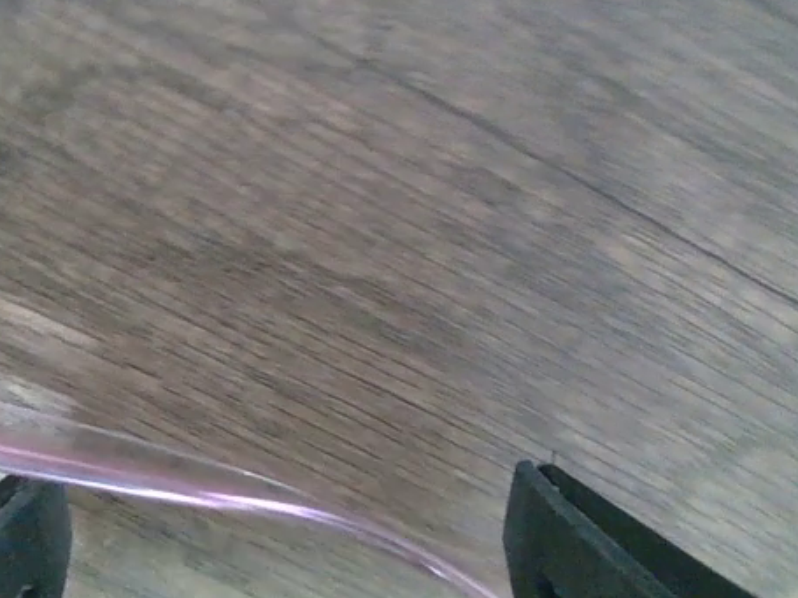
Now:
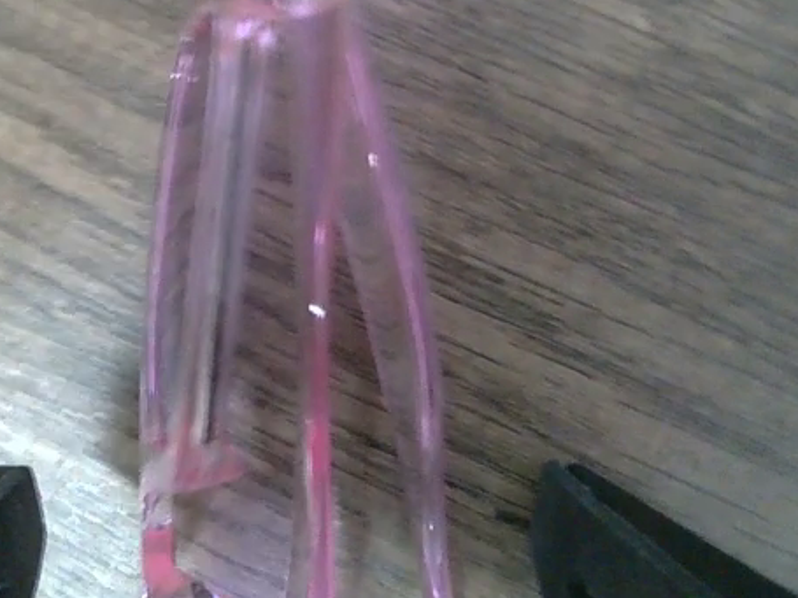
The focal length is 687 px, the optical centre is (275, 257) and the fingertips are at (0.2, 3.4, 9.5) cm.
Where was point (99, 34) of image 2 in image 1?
out of view
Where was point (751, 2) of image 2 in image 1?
[63, 179]
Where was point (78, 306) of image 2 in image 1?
out of view
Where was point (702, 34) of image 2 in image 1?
[23, 202]
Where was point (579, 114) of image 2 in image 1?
out of view
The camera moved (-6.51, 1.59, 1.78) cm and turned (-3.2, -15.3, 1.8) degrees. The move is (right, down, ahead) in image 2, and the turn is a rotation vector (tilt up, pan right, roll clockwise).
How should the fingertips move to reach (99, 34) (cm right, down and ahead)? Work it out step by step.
In image 1: out of view, so can't triangulate
Estimated depth ≈ 10.3 cm
Right of the camera = (x - centre x) · depth / focal length = (99 - 275) · 10.3 / 687 = -2.6 cm
Down from the camera = (y - centre y) · depth / focal length = (34 - 257) · 10.3 / 687 = -3.3 cm
Offset = (right, down, depth) - fingertips = (-2.6, -3.3, 10.3) - (0.2, 3.4, 9.5) = (-2.8, -6.7, 0.8) cm
Between the fingers? no
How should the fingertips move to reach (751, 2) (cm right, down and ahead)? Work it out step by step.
In image 1: (63, 179)
Lens distortion: small
Corrected for the turn = (63, 179) rotated by (3.2, 15.3, -1.8) degrees = (249, 148)
Parallax in x = 249 - 751 = -502 px
Pixels from centre = 249 - 275 = -26 px
Depth = (focal length · move right - pixels from centre · move ahead) / parallax = (687 · (-6.51) - (-26) · 1.78) / (-502) = (-4472.37 - (-46.28)) / (-502) = -4426.09 / (-502) = 8.8 cm
Right of the camera = (x - centre x) · depth / focal length = (751 - 275) · 8.8 / 687 = 6.1 cm
Down from the camera = (y - centre y) · depth / focal length = (2 - 257) · 8.8 / 687 = -3.3 cm
Offset = (right, down, depth) - fingertips = (6.1, -3.3, 8.8) - (0.2, 3.4, 9.5) = (5.9, -6.7, -0.7) cm
Between the fingers? no
